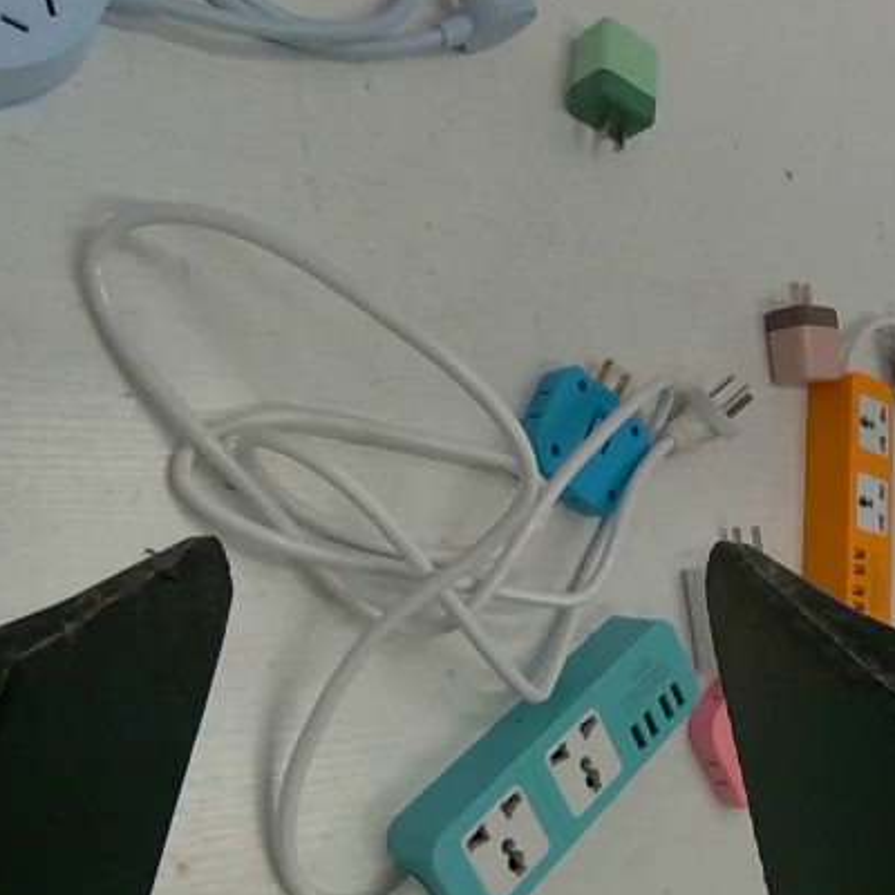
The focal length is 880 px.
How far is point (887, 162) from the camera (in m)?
0.651
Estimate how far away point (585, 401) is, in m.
0.413
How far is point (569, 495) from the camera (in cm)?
41.0
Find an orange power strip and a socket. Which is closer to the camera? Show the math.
Orange power strip: pixel (849, 556), depth ~ 51.4 cm
Socket: pixel (614, 705), depth ~ 38.6 cm
Comparison: 38.6 < 51.4
Closer: socket
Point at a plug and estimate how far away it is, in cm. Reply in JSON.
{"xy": [500, 7], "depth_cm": 38.4}
